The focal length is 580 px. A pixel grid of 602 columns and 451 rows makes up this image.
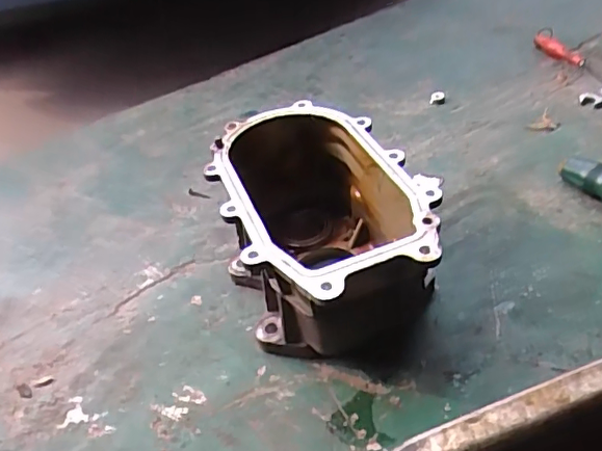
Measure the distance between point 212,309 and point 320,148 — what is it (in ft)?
0.68

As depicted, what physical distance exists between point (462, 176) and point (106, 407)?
46.5cm

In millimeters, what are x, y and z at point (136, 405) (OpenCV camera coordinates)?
(-142, 156, 507)

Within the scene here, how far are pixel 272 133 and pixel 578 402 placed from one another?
0.40m

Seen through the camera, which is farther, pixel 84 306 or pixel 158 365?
pixel 84 306

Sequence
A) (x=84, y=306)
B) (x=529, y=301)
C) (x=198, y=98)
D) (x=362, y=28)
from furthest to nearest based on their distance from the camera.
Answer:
(x=198, y=98)
(x=362, y=28)
(x=84, y=306)
(x=529, y=301)

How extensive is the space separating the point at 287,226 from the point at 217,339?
17.7cm

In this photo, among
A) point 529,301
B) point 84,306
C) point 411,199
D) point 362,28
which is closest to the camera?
point 411,199

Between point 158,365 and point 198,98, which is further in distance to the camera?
point 198,98

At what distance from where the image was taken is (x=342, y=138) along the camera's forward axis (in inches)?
23.54

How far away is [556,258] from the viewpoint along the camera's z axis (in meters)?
0.58

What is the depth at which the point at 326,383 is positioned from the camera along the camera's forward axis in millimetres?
501

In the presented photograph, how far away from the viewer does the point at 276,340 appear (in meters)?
0.53

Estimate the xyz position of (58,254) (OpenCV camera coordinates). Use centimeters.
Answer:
(-27.8, 3.3, 67.5)

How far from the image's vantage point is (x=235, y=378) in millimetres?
515

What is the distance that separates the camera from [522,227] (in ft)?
2.04

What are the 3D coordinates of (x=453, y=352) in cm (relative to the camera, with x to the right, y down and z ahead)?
(13.4, 11.2, 50.3)

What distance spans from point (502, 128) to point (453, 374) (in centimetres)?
41.1

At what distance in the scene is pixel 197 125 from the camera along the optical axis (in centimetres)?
88.8

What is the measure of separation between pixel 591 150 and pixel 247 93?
506mm

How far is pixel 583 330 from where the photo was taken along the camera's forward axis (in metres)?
0.50

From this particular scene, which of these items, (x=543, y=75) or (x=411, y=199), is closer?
(x=411, y=199)

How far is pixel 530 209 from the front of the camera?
2.090 feet
